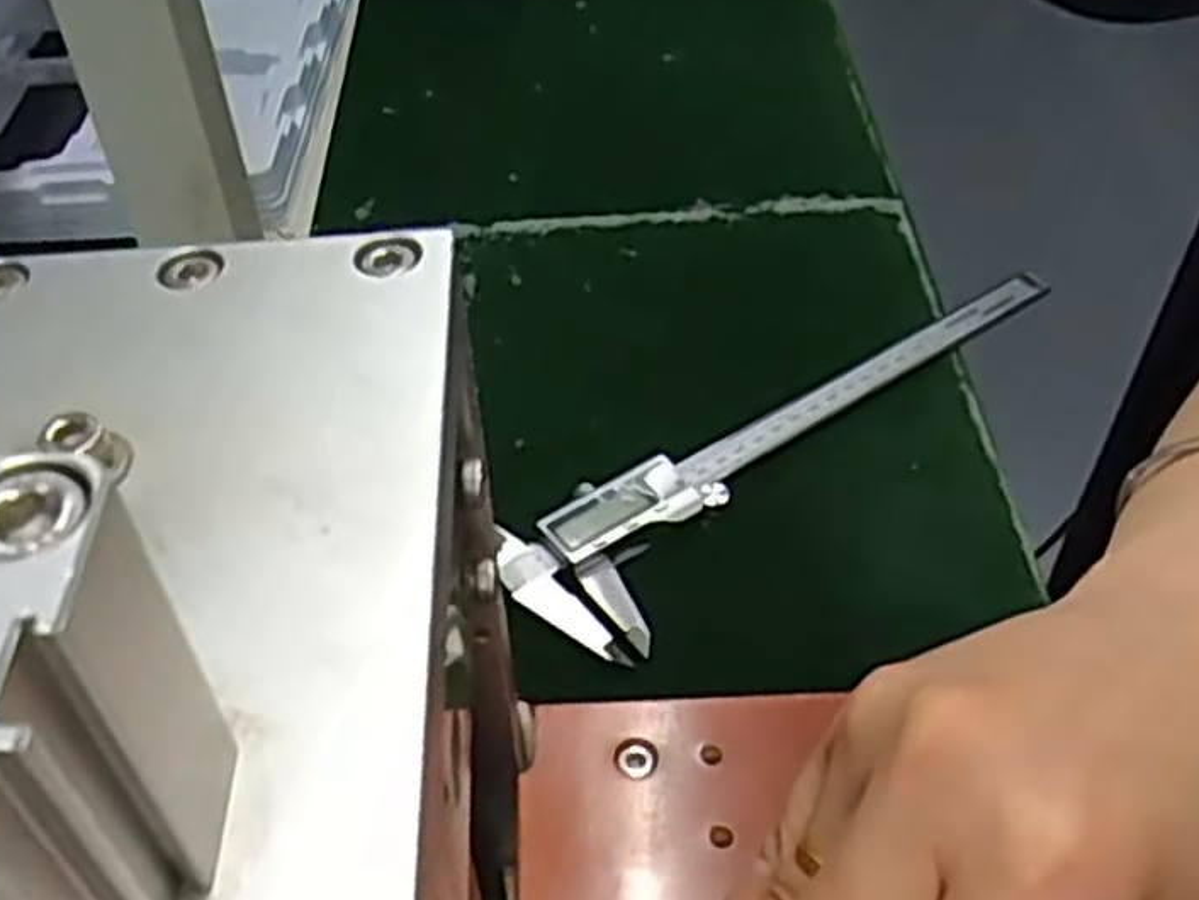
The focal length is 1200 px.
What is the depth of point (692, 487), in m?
0.472
